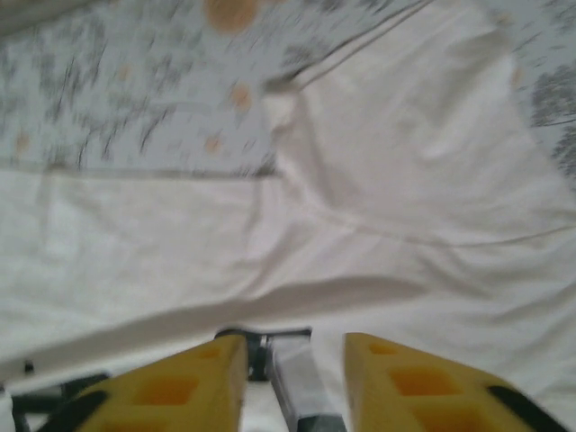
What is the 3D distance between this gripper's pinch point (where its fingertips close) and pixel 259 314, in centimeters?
18.9

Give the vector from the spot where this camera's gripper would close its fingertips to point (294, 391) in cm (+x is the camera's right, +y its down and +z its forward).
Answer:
(0.2, 10.4, 18.4)

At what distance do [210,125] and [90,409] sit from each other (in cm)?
23.8

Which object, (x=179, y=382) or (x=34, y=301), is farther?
(x=34, y=301)

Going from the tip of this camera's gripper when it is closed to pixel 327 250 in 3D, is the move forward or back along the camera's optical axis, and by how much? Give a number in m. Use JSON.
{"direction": "forward", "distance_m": 0.178}

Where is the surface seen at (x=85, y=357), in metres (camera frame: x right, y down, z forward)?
(-0.168, 0.116, 0.284)

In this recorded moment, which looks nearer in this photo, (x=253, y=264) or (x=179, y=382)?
(x=179, y=382)

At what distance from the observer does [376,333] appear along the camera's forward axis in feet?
0.894

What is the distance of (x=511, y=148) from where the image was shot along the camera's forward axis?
26.1 cm

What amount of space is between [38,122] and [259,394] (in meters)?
0.280

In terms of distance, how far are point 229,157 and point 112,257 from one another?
0.125 m

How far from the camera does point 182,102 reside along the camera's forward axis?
27.1 cm

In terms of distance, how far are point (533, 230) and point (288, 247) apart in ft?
0.611

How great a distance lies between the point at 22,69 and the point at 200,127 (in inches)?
5.91

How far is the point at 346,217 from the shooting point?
270mm

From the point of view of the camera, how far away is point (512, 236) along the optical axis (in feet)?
0.867

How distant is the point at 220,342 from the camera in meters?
0.084

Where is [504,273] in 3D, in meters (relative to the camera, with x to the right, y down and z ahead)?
(0.163, 0.044, 0.266)

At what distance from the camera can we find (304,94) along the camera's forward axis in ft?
0.874

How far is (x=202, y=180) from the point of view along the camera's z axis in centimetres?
27.3

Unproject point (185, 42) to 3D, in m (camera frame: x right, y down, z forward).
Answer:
(-0.081, -0.133, 0.269)

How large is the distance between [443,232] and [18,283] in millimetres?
342

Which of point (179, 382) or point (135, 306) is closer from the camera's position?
point (179, 382)

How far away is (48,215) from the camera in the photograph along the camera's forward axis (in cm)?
28.0

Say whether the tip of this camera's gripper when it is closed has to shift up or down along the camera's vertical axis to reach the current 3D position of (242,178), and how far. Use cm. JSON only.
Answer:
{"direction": "up", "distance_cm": 6.4}
